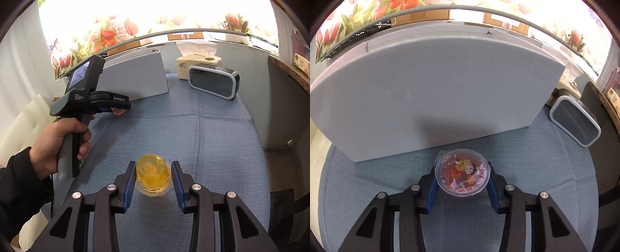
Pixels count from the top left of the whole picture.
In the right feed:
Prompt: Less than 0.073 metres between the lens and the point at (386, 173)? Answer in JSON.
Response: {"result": false}

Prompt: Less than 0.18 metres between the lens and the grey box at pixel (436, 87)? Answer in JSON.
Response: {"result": true}

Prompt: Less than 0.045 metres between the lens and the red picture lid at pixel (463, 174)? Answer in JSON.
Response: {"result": false}

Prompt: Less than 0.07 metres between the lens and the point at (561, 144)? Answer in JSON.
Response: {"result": false}

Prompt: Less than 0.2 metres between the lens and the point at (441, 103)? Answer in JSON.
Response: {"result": true}

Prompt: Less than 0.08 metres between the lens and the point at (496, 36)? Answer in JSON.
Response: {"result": false}

